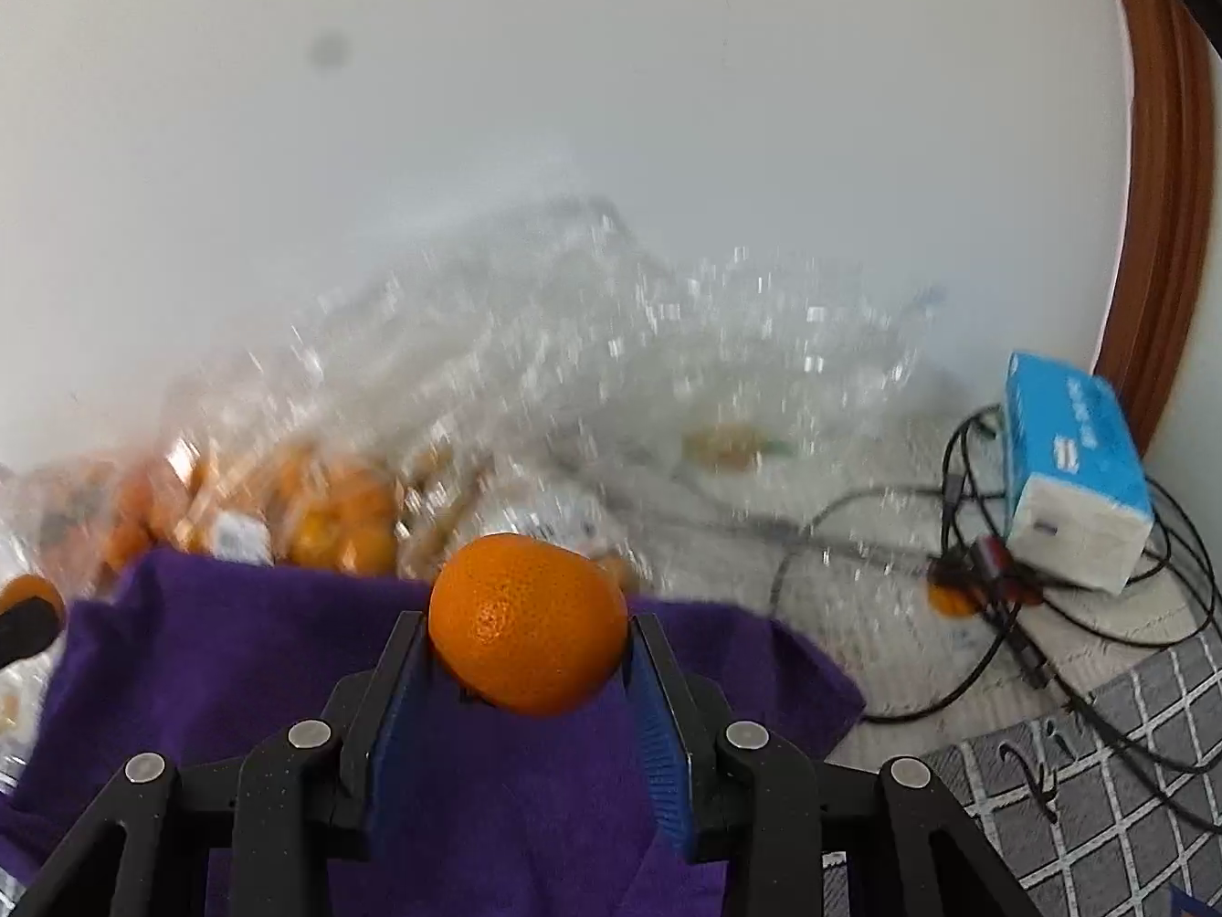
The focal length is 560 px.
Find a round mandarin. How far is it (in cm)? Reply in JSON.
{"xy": [529, 619], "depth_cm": 10.0}
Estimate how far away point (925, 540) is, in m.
0.237
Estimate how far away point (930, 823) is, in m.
0.050
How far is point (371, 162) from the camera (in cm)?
26.4
